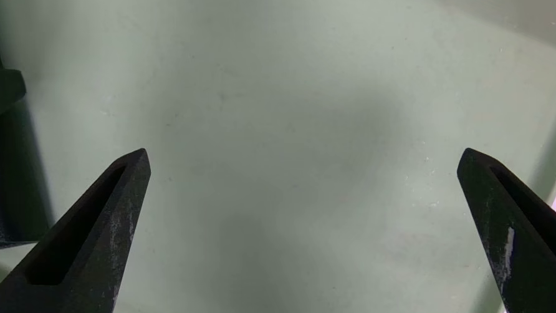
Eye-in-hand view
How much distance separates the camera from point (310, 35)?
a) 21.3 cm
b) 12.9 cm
a)
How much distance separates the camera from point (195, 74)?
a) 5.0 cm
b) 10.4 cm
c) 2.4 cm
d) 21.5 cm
d)
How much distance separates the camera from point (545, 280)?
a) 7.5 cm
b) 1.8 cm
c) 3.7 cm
a)
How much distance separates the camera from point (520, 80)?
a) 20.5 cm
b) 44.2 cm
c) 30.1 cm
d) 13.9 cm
a)
